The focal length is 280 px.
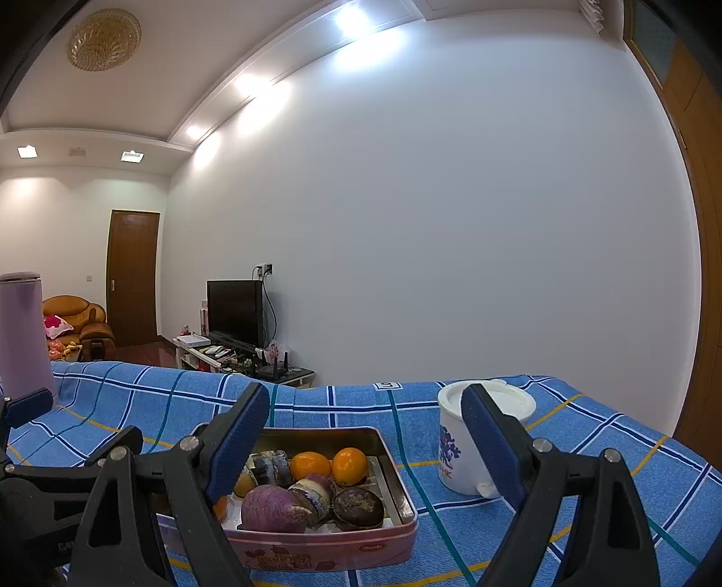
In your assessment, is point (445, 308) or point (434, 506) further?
point (445, 308)

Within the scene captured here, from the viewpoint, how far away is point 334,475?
0.764ft

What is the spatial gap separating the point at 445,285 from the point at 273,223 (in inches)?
50.30

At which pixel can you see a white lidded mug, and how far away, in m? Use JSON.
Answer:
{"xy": [464, 448], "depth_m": 0.215}

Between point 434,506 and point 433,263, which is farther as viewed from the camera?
point 433,263

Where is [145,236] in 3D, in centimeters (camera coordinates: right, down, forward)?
(-348.8, -118.8, 329.9)

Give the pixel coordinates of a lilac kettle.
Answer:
(20, 334)

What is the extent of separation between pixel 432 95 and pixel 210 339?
7.807 feet

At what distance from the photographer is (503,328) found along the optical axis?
41.08 inches

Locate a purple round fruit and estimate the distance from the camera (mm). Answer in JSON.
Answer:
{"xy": [271, 508], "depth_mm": 150}

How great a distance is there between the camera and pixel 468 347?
1.13 meters

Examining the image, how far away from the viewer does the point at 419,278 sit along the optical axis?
1248 mm

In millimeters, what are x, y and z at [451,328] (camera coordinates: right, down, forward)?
(387, 74, 1173)

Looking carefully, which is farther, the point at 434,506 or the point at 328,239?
the point at 328,239

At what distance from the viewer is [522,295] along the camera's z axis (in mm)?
992

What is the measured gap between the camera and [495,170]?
3.298 feet

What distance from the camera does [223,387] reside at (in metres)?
0.34

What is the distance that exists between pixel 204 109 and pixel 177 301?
239.0cm

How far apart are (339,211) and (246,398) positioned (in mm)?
1512

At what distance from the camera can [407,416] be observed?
0.33 meters

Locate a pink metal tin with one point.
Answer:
[325,551]
